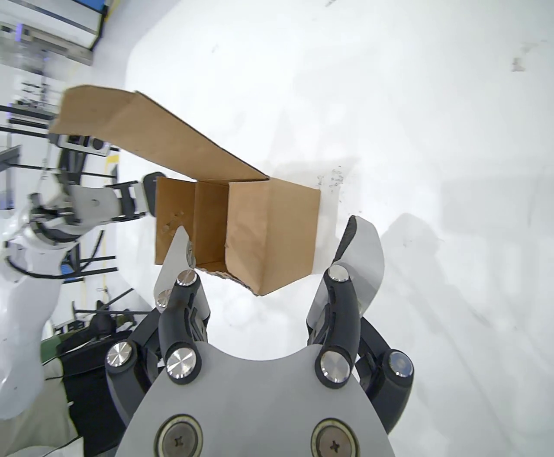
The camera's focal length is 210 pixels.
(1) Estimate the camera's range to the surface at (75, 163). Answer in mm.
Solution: 270 mm
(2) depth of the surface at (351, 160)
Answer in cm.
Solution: 17.4 cm
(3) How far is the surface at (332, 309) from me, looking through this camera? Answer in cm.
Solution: 7.1 cm
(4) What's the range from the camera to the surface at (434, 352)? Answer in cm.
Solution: 13.6 cm
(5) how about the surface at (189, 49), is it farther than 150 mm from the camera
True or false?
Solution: True
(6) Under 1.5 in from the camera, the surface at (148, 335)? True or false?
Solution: False
